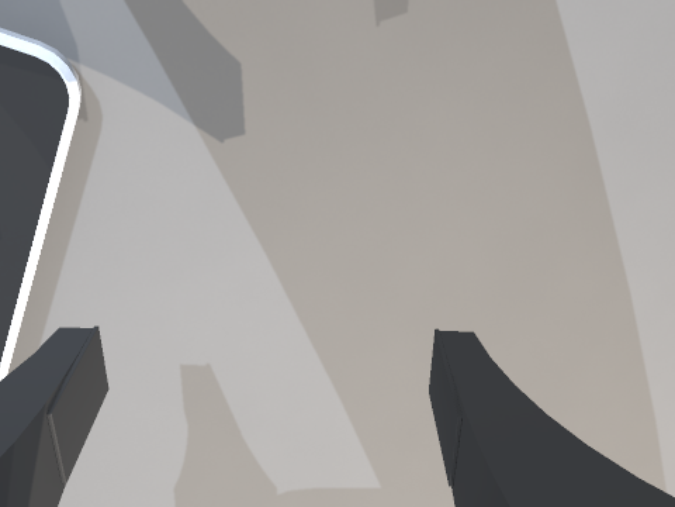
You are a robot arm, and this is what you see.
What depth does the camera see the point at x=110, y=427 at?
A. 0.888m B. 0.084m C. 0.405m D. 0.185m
D
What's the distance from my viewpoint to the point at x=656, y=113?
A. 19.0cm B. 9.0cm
A
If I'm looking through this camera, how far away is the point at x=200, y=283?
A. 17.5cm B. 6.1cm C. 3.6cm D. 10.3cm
A
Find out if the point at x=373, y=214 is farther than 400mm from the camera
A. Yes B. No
B
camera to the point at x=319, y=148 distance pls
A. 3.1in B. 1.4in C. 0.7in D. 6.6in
D
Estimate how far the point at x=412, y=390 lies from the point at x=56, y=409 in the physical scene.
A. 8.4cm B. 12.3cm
B
